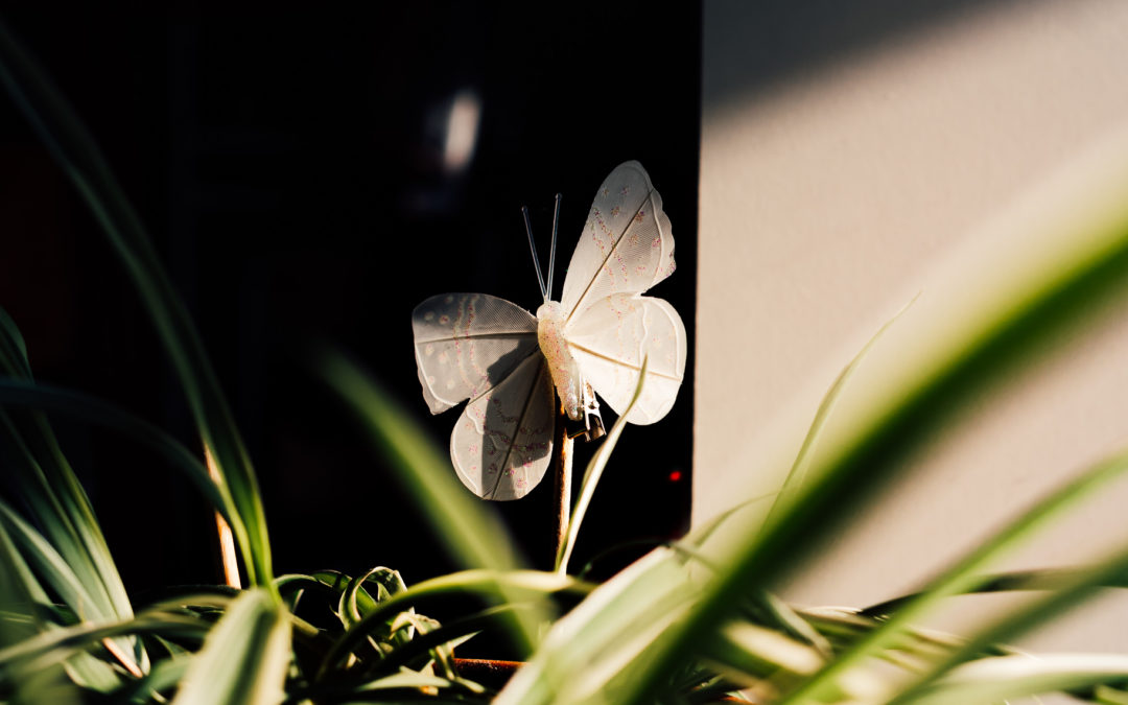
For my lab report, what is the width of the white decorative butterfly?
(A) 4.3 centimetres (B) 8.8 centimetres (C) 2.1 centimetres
B

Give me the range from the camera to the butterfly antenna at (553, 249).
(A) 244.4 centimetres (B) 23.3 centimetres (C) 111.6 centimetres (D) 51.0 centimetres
B

